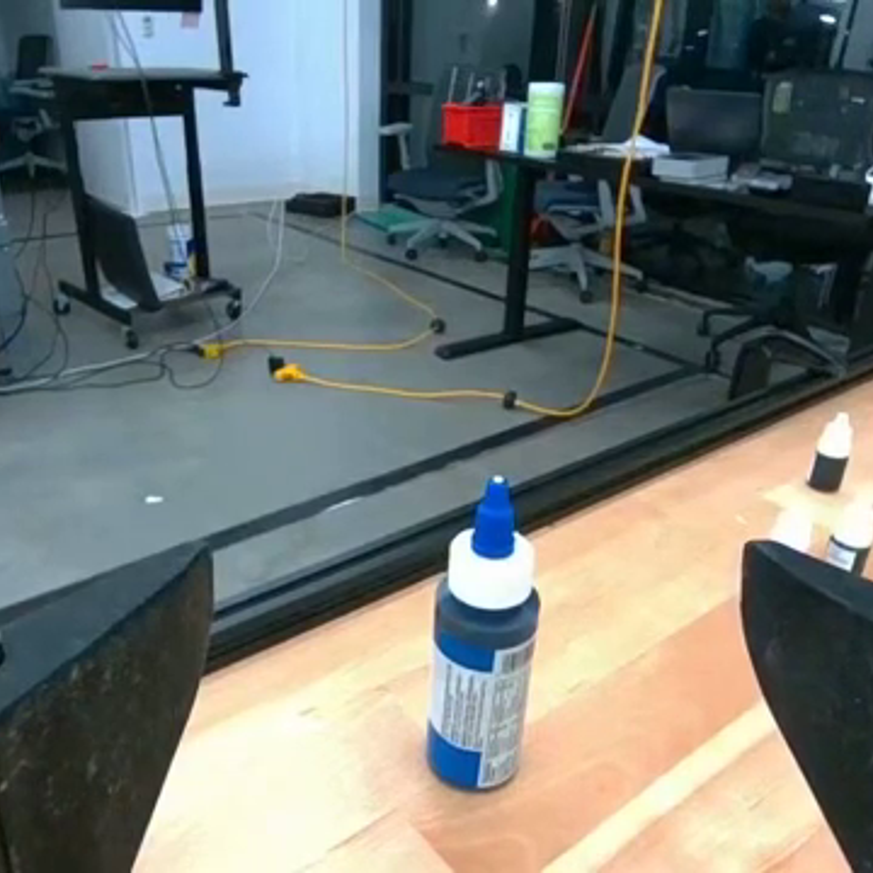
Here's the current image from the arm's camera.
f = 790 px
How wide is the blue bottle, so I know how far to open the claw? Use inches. 1.3 in
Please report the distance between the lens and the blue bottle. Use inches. 9.8 in
